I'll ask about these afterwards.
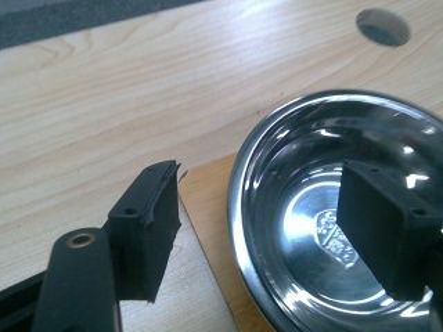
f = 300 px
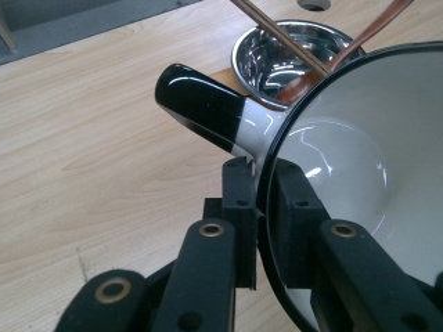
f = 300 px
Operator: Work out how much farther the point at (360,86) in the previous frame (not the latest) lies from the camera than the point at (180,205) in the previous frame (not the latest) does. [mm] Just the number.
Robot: 50
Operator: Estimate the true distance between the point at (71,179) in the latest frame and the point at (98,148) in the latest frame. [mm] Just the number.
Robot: 38
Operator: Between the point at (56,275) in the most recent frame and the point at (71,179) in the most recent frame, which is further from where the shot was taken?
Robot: point at (71,179) in the most recent frame
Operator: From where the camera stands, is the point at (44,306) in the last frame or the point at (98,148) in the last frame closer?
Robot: point at (44,306) in the last frame
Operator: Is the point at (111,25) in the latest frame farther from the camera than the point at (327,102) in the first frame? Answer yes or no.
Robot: yes
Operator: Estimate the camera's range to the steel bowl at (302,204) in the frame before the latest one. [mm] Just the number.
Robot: 174
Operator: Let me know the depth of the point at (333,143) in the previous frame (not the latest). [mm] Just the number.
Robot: 169
